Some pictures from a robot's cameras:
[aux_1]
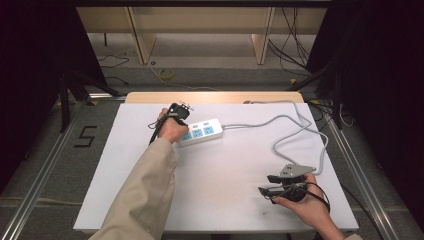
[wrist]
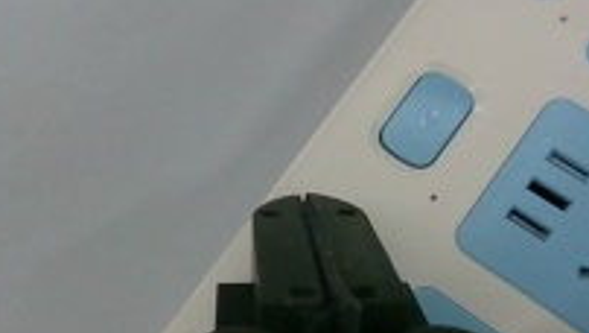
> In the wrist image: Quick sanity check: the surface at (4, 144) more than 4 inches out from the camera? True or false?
True
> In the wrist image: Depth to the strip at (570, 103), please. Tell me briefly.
Close to 4.6 inches.
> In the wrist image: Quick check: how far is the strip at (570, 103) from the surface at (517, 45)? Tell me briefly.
Best guess: 0.6 inches.
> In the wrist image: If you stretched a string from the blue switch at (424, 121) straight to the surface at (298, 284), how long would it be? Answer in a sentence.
I'd say 2.0 inches.
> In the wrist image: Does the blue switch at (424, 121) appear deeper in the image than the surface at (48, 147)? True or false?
False
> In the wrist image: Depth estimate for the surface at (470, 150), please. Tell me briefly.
Depth: 4.6 inches.
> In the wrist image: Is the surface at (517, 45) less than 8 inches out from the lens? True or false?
True
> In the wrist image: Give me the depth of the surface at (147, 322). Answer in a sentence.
The depth is 5.6 inches.
